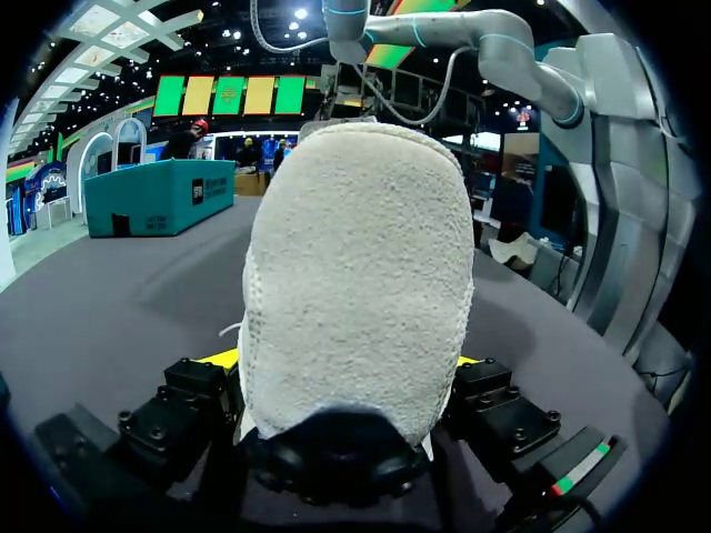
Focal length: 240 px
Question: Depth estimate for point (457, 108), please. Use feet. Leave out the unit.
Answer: 6.6

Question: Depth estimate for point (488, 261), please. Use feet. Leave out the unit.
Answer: 1.3

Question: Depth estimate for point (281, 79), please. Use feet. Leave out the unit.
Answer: 12.8

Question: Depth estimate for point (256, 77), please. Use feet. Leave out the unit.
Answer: 12.2

